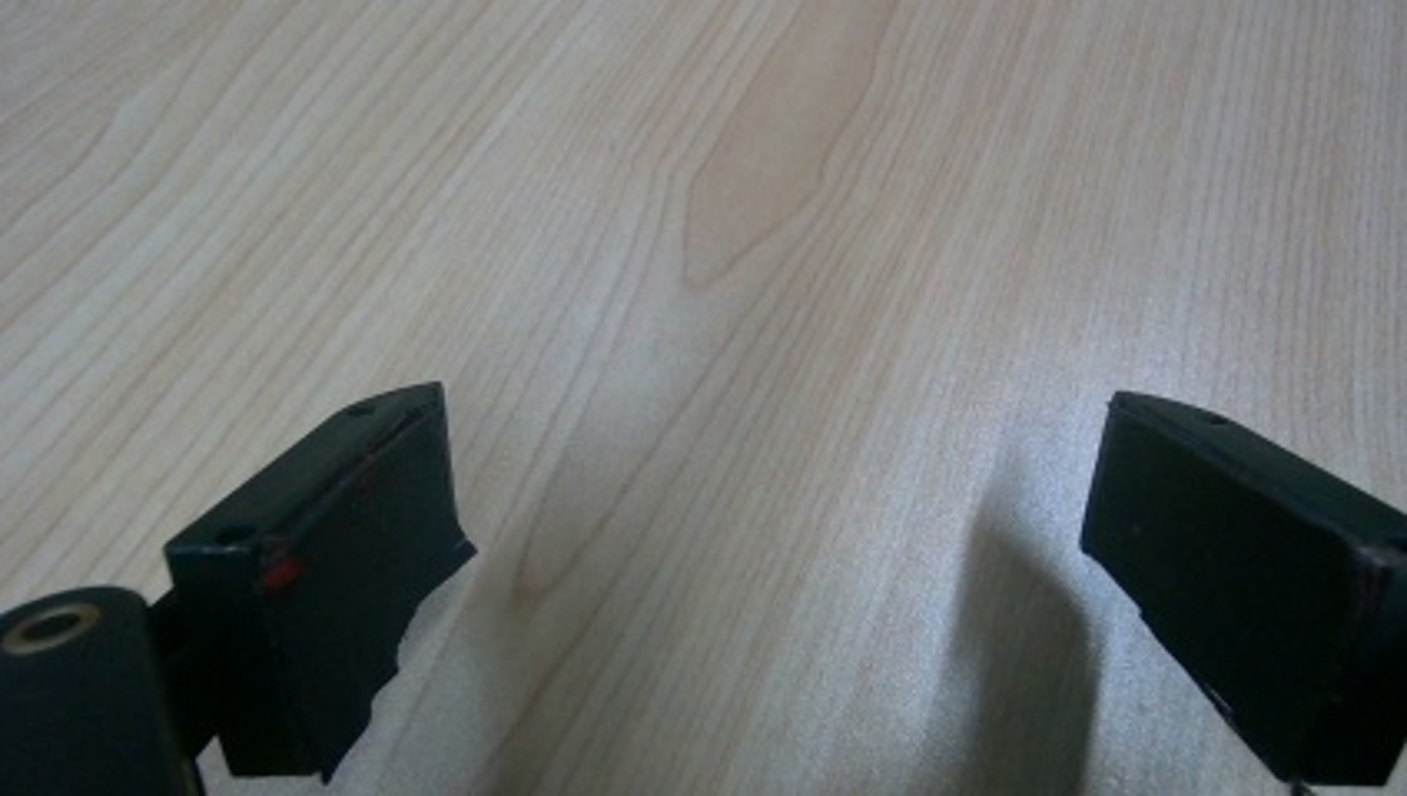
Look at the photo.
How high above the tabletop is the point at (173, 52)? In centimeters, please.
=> 0.0
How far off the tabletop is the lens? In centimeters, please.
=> 10.6
